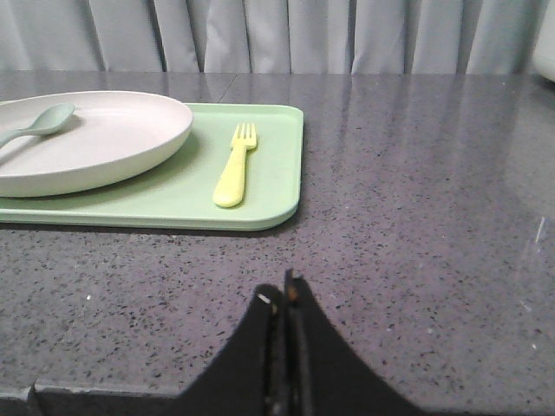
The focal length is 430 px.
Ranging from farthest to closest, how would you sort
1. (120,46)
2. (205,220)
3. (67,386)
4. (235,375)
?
1. (120,46)
2. (205,220)
3. (67,386)
4. (235,375)

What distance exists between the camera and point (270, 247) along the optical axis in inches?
10.68

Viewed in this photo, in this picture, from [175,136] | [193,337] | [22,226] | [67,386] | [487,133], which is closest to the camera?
[67,386]

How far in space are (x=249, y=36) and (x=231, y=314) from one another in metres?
0.589

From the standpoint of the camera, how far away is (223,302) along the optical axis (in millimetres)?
227

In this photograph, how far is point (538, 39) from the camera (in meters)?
0.612

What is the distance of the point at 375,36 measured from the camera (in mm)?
681

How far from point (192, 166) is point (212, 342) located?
0.206 metres

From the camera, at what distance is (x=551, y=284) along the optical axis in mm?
238

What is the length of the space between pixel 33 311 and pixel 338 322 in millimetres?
158

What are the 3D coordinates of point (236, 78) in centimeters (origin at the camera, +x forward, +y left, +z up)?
(69.4, 6.2, 19.4)

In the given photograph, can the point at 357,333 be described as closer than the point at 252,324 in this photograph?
No

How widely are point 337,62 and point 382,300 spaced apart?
55.6 cm

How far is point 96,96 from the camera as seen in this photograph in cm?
48.8

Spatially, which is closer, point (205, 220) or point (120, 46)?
point (205, 220)

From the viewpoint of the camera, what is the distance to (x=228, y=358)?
0.254 feet

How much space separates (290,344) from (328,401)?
25 mm

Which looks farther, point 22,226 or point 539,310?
point 22,226

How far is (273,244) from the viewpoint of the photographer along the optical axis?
0.274 m

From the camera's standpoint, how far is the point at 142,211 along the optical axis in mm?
311

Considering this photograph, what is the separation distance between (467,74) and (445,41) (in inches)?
2.67

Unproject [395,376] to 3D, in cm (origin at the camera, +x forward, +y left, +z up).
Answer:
(18.6, -5.2, -7.7)

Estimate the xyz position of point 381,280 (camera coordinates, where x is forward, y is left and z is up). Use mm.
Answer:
(242, -60, -47)
